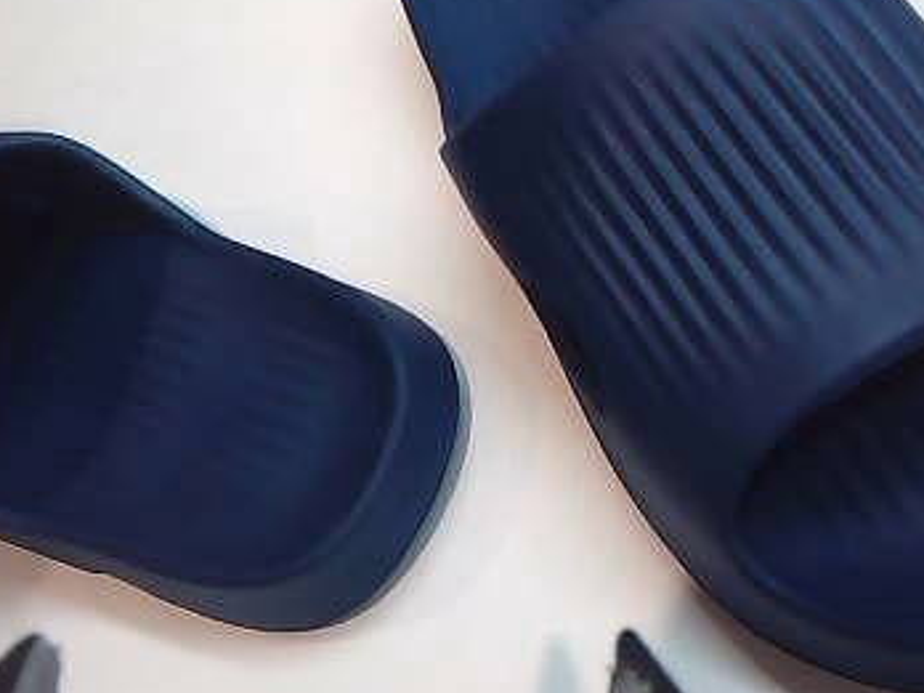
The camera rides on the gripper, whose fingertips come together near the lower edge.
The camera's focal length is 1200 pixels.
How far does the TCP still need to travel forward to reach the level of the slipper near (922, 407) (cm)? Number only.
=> 11.9
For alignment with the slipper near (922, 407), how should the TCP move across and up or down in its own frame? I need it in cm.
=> right 9.8, down 7.8
